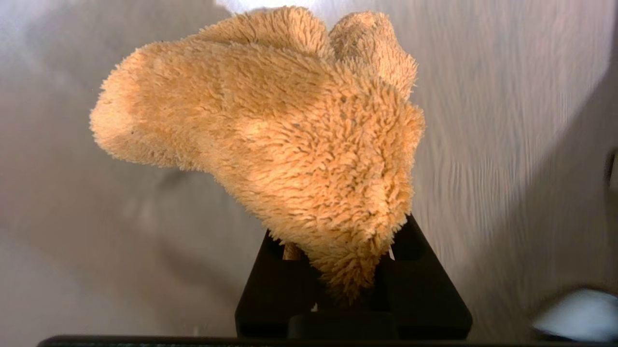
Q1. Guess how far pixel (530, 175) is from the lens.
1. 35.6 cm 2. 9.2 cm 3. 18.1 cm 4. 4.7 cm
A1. 1

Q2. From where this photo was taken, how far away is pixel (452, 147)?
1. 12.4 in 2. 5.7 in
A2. 1

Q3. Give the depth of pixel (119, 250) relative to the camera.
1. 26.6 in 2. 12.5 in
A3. 2

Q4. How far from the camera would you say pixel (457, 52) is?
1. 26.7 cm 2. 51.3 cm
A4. 1

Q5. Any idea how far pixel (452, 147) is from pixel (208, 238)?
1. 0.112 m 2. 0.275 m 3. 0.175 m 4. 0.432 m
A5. 2

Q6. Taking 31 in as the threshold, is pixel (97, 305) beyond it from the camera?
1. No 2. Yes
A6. 1

